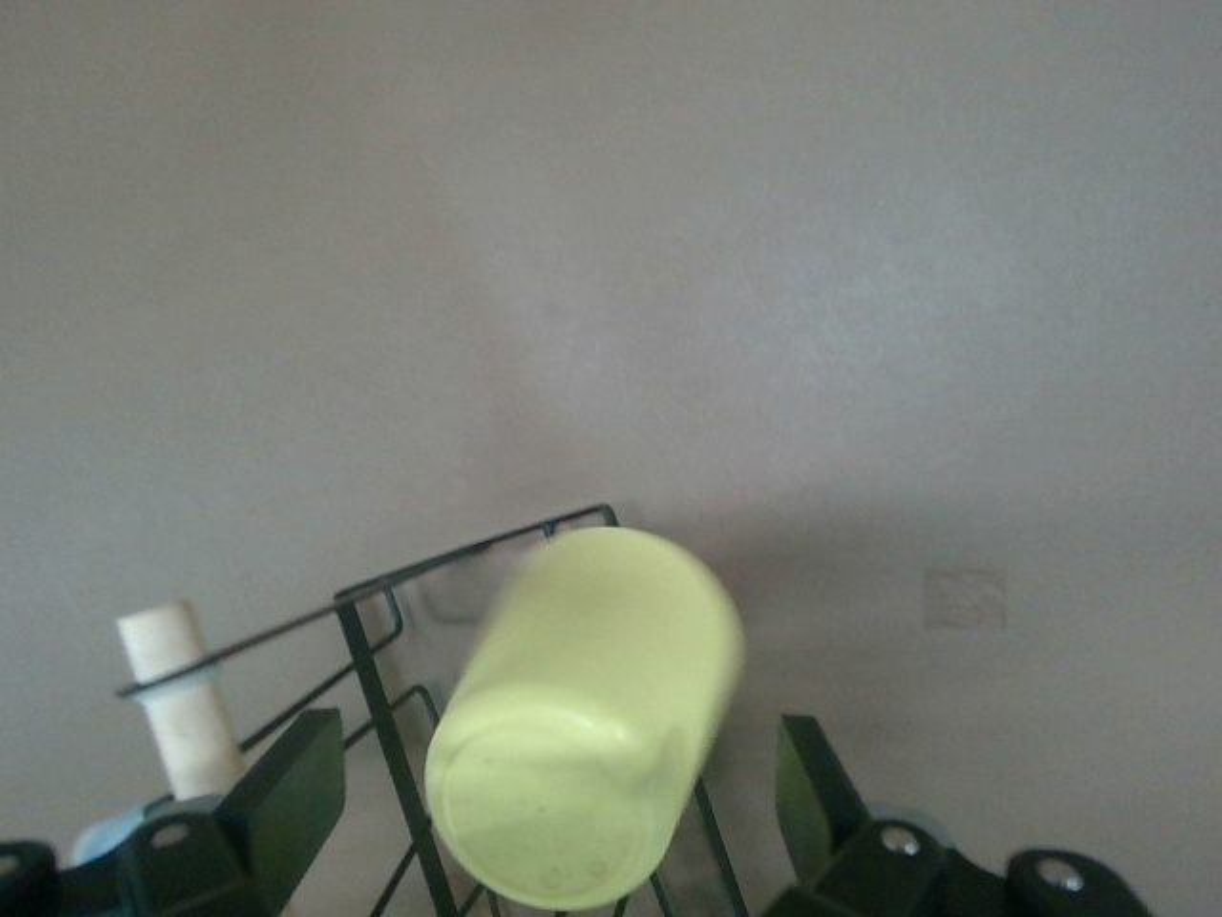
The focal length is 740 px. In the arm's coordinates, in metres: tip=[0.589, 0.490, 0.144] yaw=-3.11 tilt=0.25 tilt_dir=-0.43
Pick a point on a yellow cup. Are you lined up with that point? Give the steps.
Yellow cup: pixel (569, 744)
Going straight down, the gripper lands at: (567, 730)
Gap right in the image ≈ 0.005 m
Gap up in the image ≈ 0.003 m
Image right, in the arm's axes = (cos(yaw), sin(yaw)) = (cos(-3.11), sin(-3.11)) = (-1.000, -0.032)
Image up, in the arm's axes = (-sin(yaw), cos(yaw)) = (0.032, -1.000)
Move = gap right × image right + gap up × image up = 0.005 × (-1.000, -0.032) + 0.003 × (0.032, -1.000) = (-0.005, -0.003) m
Goal = tip + move = (0.589, 0.490) + (-0.005, -0.003) = (0.584, 0.487) m
Distance to move = √((-0.005)² + (-0.003)²) = 0.006 m
Lined up (within 0.02 m)? 0.006 < 0.02, so yes
